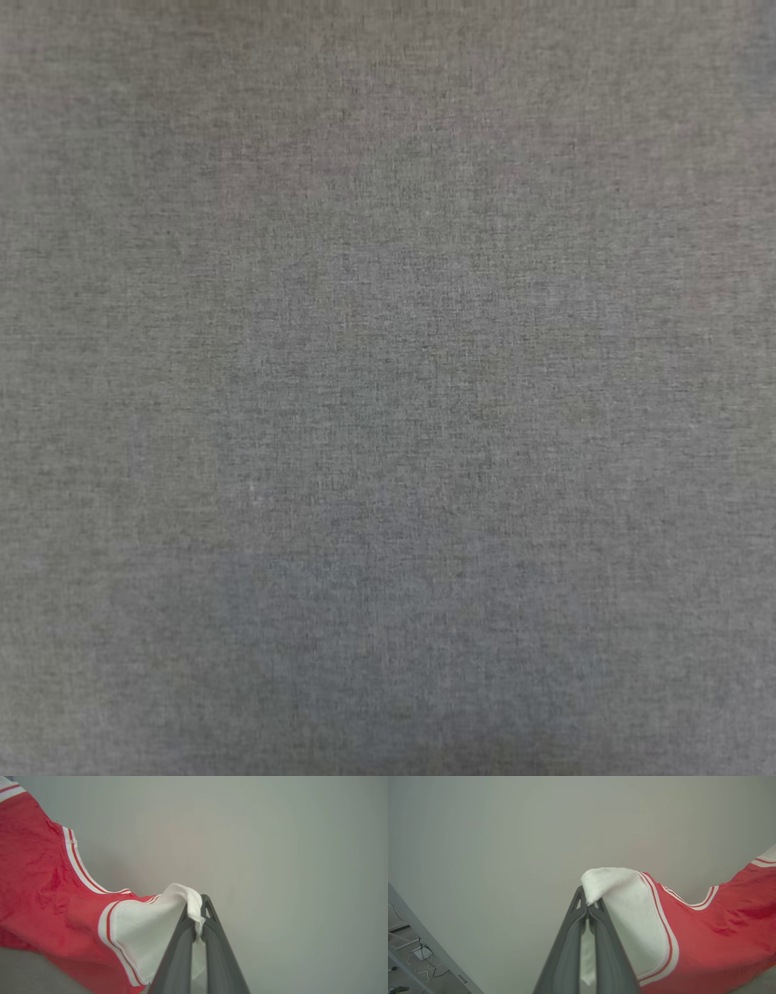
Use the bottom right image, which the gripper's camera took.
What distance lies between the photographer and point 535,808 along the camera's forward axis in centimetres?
32.0

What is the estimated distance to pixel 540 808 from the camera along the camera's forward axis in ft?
1.05

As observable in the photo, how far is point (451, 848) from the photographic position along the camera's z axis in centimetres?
30.8
